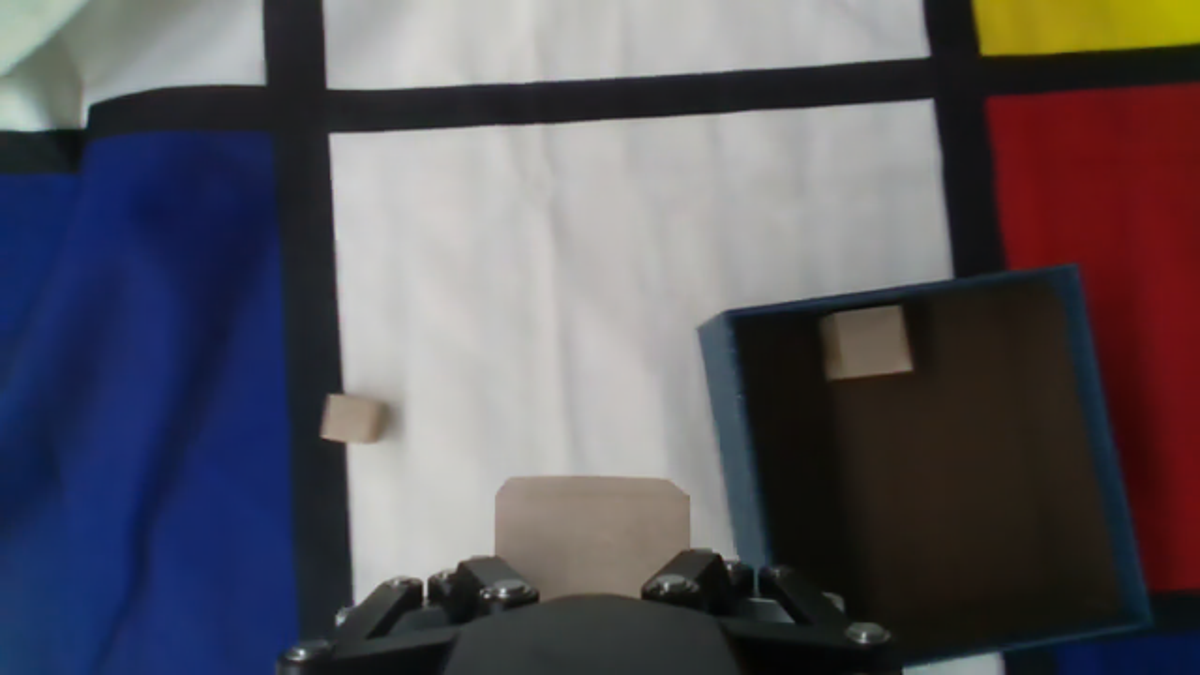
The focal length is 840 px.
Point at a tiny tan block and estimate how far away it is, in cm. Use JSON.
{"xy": [865, 334], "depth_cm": 37.5}
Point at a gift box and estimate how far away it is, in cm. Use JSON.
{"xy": [919, 456], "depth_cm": 40.0}
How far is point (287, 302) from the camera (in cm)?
39.5
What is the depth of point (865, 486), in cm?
39.8
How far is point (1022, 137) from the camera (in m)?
0.42
